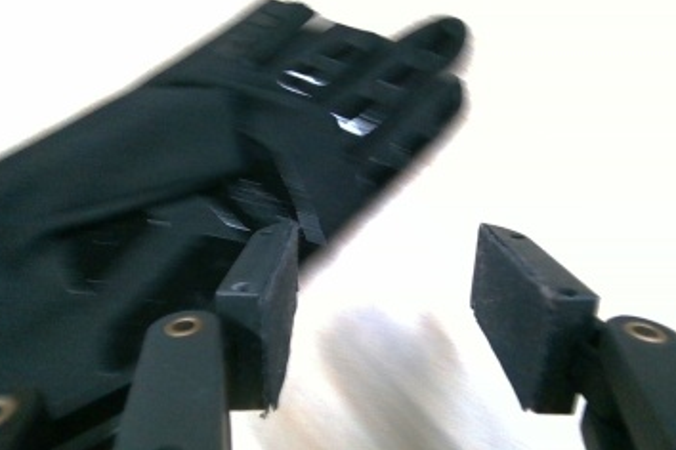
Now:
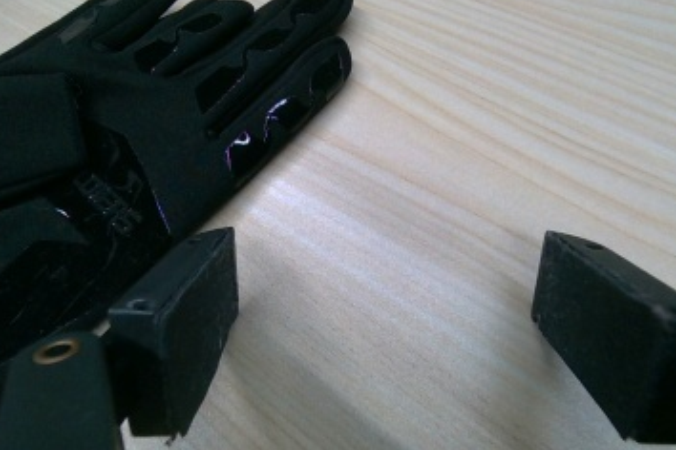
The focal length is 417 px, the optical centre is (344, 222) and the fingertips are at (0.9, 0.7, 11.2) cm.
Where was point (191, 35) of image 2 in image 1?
[329, 61]
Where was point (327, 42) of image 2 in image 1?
[445, 83]
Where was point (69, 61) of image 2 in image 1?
[226, 77]
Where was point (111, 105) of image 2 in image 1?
[262, 121]
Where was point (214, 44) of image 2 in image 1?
[348, 73]
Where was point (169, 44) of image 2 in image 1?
[308, 68]
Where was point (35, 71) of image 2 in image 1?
[199, 84]
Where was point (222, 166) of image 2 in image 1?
[352, 186]
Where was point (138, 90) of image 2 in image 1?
[284, 109]
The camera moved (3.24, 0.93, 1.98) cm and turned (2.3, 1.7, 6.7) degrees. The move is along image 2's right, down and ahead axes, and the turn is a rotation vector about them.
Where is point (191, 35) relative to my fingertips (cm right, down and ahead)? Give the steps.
In image 1: (329, 61)
Lens distortion: small
Without the rotation = (329, 61) rotated by (-2.3, -1.7, -6.7) degrees = (299, 83)
Parallax in x = 299 - 191 = 108 px
Pixels from centre = 299 - 344 = -45 px
Depth = (focal length * move right - pixels from centre * move ahead) / parallax = (417 * 3.24 - (-45) * 1.98) / 108 = (1351.08 - (-89.1)) / 108 = 1440.18 / 108 = 13.3 cm
Right of the camera = (x - centre x) * depth / focal length = (191 - 344) * 13.3 / 417 = -4.9 cm
Down from the camera = (y - centre y) * depth / focal length = (35 - 222) * 13.3 / 417 = -6.0 cm
From the fingertips = (right, down, depth) - fingertips = (-4.9, -6.0, 13.3) - (0.9, 0.7, 11.2) = (-5.8, -6.7, 2.1) cm
Between the fingers? no
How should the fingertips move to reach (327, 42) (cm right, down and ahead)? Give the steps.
In image 1: (445, 83)
Lens distortion: small
Without the rotation = (445, 83) rotated by (-2.3, -1.7, -6.7) degrees = (415, 92)
Parallax in x = 415 - 327 = 88 px
Pixels from centre = 415 - 344 = 71 px
Depth = (focal length * move right - pixels from centre * move ahead) / parallax = (417 * 3.24 - 71 * 1.98) / 88 = (1351.08 - 140.58) / 88 = 1210.5 / 88 = 13.8 cm
Right of the camera = (x - centre x) * depth / focal length = (327 - 344) * 13.8 / 417 = -0.6 cm
Down from the camera = (y - centre y) * depth / focal length = (42 - 222) * 13.8 / 417 = -6.0 cm
From the fingertips = (right, down, depth) - fingertips = (-0.6, -6.0, 13.8) - (0.9, 0.7, 11.2) = (-1.5, -6.7, 2.6) cm
Between the fingers? no
